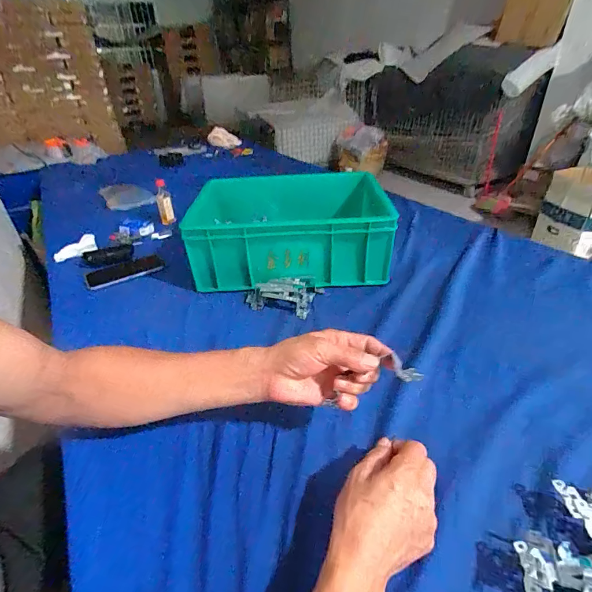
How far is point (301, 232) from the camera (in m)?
0.718
